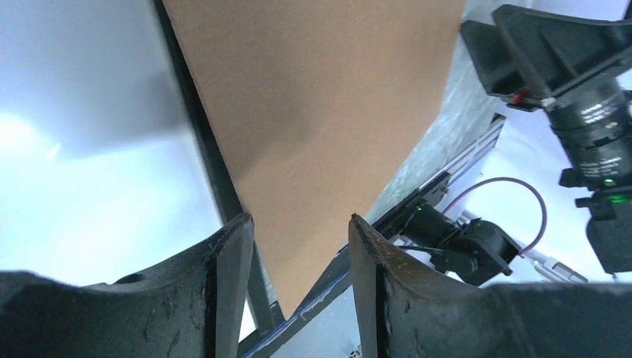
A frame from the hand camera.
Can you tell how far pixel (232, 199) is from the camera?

8.1 in

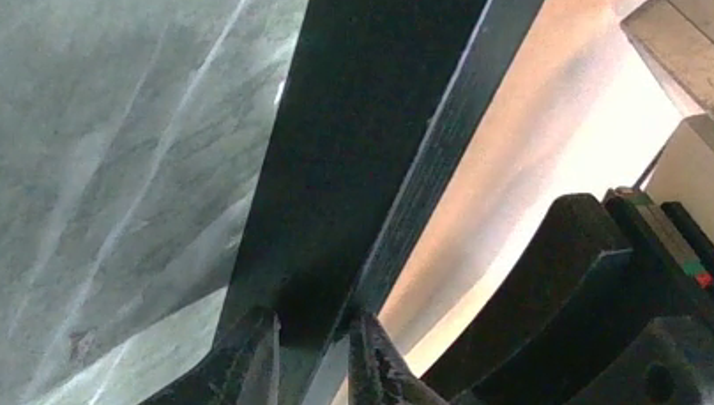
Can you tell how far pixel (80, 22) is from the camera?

3.1 in

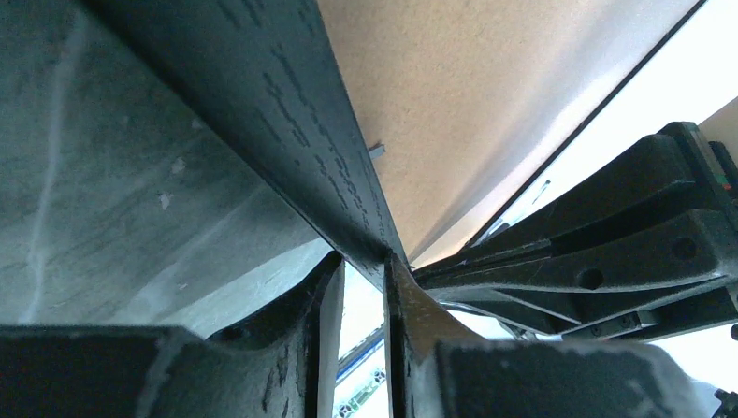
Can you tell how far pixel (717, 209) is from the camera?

5.1 in

